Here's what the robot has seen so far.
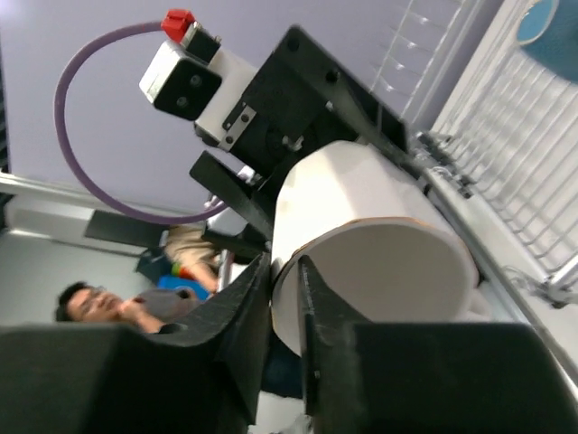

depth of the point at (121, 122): 0.755 m
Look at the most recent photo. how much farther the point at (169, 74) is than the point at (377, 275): 0.048 m
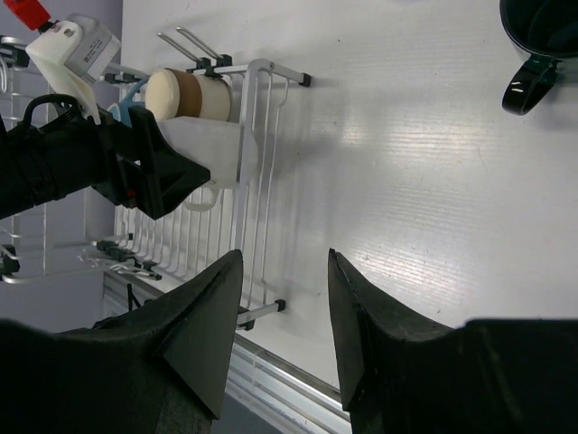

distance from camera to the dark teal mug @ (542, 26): 0.288 m
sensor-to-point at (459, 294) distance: 0.340 m
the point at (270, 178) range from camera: 0.485 m
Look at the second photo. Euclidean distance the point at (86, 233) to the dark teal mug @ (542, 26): 0.744 m
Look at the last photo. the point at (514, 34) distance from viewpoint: 0.232 m
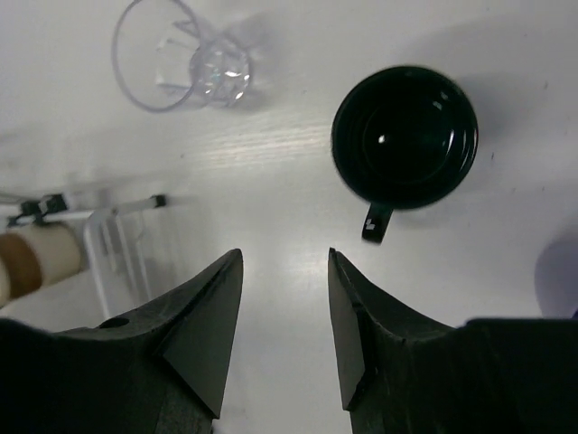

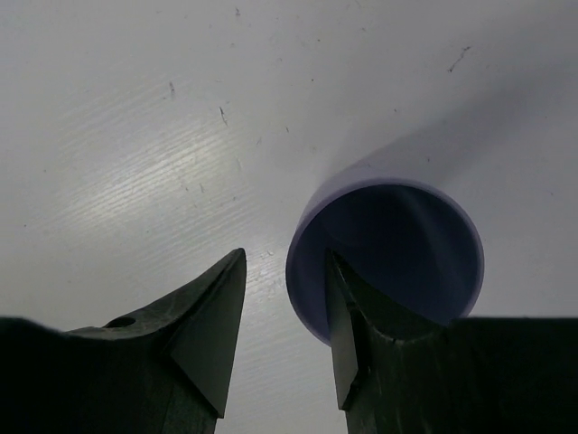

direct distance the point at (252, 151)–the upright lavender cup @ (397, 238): 0.109 m
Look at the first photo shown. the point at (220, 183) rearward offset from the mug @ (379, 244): 0.072 m
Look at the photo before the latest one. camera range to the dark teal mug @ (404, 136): 0.292 m
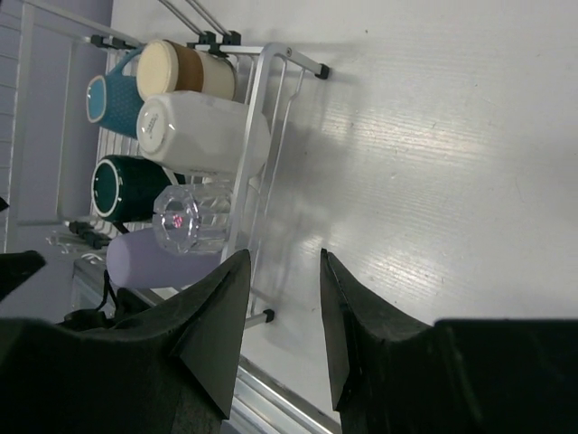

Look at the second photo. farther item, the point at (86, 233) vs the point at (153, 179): the point at (86, 233)
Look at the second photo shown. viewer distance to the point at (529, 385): 0.030 m
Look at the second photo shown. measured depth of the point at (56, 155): 0.277 m
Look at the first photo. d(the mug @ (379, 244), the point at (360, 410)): 0.157 m
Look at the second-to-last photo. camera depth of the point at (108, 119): 0.235 m
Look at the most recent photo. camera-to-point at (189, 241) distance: 0.331 m
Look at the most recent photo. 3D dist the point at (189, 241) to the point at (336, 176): 0.168 m
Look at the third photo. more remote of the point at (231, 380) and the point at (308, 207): the point at (231, 380)
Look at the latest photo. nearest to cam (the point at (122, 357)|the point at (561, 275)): the point at (122, 357)
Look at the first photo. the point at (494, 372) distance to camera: 0.031 m
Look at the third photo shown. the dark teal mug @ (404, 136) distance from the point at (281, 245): 0.156 m
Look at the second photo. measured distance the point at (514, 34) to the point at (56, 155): 0.344 m
